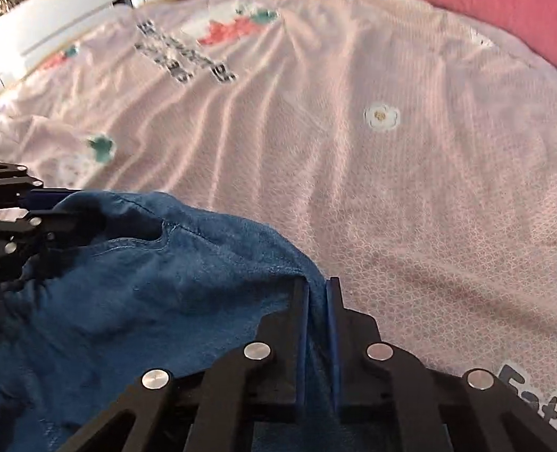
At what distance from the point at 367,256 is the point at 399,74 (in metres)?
0.200

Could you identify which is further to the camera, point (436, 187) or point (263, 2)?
point (263, 2)

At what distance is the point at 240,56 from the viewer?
1.053ft

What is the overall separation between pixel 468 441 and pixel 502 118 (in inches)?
11.16

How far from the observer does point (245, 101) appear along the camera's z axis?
0.269 m

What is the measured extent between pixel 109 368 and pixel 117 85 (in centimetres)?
30.5

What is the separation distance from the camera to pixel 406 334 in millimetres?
156

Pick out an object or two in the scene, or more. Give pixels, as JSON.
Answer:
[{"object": "white table", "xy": [55, 11]}]

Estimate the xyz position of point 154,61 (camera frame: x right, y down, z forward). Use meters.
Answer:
(-0.155, -0.192, 0.338)

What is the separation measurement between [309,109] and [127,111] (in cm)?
17.4

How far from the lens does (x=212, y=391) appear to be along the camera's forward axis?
0.065 metres

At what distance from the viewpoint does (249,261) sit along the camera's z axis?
0.141 metres

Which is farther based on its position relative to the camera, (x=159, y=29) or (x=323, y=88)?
(x=159, y=29)

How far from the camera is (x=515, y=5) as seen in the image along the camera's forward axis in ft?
0.922

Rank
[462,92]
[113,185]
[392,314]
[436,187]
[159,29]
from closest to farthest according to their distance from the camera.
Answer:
[392,314] < [436,187] < [113,185] < [462,92] < [159,29]

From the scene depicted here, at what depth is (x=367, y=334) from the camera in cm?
8.7

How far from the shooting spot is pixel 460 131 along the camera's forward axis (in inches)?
9.11

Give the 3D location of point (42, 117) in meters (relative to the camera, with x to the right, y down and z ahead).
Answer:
(-0.265, -0.112, 0.277)
